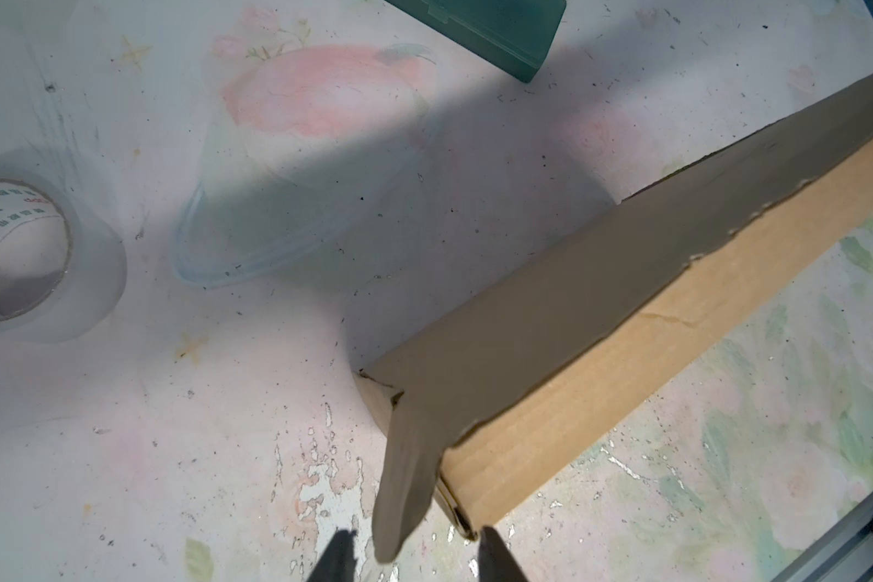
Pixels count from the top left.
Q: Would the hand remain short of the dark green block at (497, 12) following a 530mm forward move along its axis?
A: No.
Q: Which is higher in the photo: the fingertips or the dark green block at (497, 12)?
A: In the photo, the dark green block at (497, 12) appears higher than the fingertips.
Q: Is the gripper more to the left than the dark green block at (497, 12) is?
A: Yes.
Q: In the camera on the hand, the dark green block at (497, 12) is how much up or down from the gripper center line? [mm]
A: In the wrist camera image, the vertical offset of the dark green block at (497, 12) from the gripper's pointing line is 176mm up.
